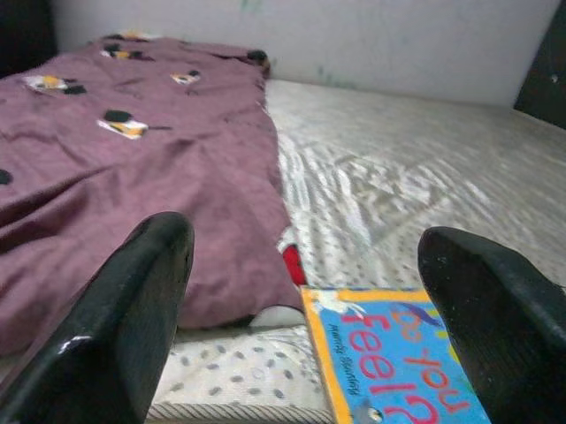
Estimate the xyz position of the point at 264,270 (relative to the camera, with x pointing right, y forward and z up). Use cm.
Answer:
(-1.9, 32.7, -5.4)

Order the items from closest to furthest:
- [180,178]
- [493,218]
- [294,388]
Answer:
[294,388]
[180,178]
[493,218]

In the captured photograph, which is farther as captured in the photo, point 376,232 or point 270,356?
point 376,232

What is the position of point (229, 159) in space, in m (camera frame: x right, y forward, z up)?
(-0.090, 0.577, 0.082)

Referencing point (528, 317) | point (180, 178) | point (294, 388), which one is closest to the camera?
point (528, 317)

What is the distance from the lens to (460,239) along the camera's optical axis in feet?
0.281

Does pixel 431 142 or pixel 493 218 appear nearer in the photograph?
pixel 493 218

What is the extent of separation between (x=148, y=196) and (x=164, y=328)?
0.265 metres

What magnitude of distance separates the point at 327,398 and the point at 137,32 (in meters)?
1.420

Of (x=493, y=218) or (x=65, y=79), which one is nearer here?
(x=493, y=218)

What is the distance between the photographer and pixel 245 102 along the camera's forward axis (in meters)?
0.892

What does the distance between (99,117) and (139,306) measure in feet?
2.351

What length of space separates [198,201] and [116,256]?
259mm

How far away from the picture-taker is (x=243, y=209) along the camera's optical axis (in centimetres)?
36.5

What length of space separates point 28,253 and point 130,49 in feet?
3.724

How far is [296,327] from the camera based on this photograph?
0.321 m

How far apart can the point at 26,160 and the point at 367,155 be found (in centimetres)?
59.1

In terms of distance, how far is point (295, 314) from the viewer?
327 millimetres

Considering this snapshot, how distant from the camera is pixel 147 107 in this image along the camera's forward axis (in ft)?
2.551

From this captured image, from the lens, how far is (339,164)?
68.9 cm

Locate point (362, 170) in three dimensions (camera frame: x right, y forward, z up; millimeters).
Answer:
(144, 678, 75)

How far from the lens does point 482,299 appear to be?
0.239 ft

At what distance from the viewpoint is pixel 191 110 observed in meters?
0.787
